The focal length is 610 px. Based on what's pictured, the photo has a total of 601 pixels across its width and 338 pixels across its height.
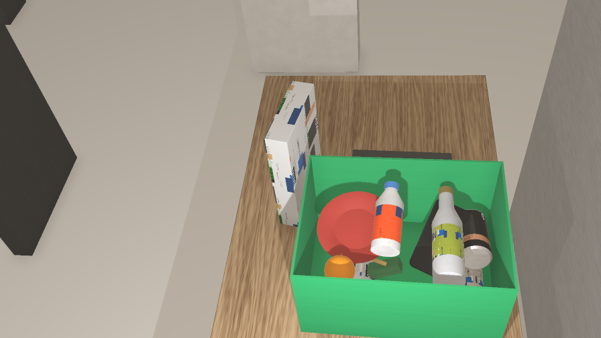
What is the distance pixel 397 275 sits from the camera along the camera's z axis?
52.89 inches

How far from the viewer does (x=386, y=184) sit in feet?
4.090

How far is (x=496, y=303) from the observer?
1094 mm

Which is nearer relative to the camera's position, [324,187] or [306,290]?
[306,290]

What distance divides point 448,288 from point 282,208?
47.3 centimetres

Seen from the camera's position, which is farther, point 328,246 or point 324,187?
point 324,187

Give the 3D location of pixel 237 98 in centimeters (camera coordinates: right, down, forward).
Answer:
(-28.6, -32.3, 278.8)

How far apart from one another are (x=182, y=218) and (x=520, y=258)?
1.237m

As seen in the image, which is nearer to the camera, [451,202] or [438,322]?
[438,322]

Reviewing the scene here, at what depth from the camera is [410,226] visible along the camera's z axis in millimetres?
1425

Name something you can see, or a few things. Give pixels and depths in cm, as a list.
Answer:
- box [292, 148]: 127.6 cm
- plate [348, 226]: 126.9 cm
- bottle [388, 222]: 118.4 cm

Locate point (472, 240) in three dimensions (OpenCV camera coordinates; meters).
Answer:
(0.347, 0.144, 1.232)

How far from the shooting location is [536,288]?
1811 mm

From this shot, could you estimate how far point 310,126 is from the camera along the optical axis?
138.6 centimetres

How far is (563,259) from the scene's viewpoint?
60.92 inches

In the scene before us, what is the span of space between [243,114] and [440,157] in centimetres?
135.6

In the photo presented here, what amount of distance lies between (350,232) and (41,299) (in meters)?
1.413

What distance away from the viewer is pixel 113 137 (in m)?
2.691
